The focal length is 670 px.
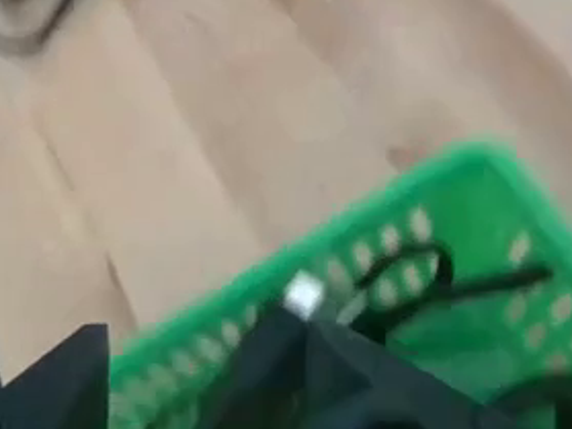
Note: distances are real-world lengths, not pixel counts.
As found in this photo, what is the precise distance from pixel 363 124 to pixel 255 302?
0.274ft

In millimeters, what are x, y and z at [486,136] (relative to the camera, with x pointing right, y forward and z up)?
(54, 199, 21)

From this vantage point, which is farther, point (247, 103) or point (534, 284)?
point (247, 103)

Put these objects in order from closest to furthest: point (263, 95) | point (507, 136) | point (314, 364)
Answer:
point (314, 364) < point (507, 136) < point (263, 95)

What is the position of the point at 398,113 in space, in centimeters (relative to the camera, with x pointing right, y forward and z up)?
(3.2, 20.8, 2.9)

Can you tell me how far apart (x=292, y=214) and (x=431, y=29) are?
0.226 feet

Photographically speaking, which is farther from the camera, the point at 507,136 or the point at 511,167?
the point at 507,136

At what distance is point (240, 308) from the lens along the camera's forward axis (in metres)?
0.15

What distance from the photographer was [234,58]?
0.23 meters

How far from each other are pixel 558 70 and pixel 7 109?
19.1 cm

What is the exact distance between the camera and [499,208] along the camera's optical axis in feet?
0.46

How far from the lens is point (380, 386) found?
85 mm

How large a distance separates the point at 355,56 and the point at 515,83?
4.6cm

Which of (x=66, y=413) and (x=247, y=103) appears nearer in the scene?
(x=66, y=413)

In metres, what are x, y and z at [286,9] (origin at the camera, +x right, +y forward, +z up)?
(-0.001, 0.230, 0.069)

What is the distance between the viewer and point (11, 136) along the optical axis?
24.8 cm

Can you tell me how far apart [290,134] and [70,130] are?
85mm

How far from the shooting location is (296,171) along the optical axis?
0.21 meters

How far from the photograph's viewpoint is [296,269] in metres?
0.15

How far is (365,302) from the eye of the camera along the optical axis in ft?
0.51

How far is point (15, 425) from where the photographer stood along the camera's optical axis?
0.06 meters

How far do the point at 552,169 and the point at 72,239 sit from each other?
149 mm

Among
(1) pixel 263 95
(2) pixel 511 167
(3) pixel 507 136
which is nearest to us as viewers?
(2) pixel 511 167
